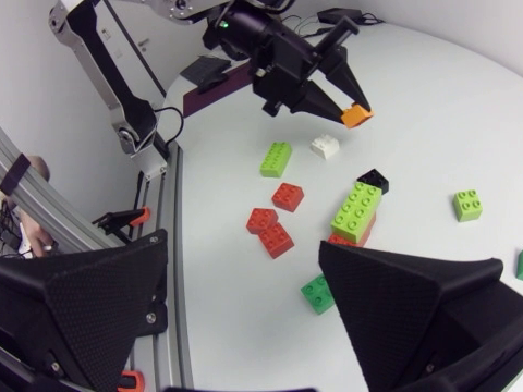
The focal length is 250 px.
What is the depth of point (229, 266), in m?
0.312
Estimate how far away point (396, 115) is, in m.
0.370
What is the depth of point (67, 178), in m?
1.269
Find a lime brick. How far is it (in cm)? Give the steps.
Location: (276, 158)
Opposite edges: (267, 177), (285, 142)
Size in pixels = √((285 − 267)² + (177 − 142)²) = 39 px
Actual size ≈ 6.5 cm
Depth = focal length × actual size / size in pixels = 250 × 6.5 / 39 = 41.7 cm
